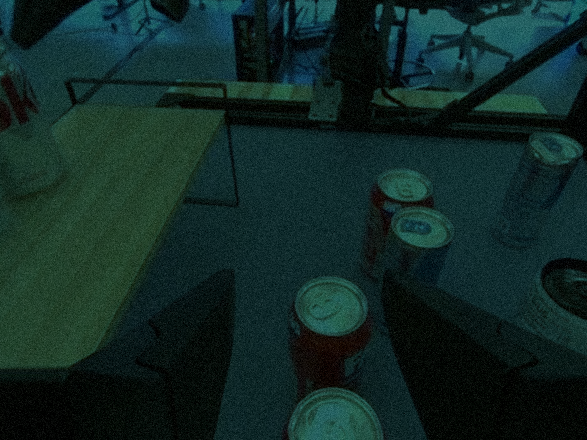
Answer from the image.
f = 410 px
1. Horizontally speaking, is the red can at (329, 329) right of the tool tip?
yes
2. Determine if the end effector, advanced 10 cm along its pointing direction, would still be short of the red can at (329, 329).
yes
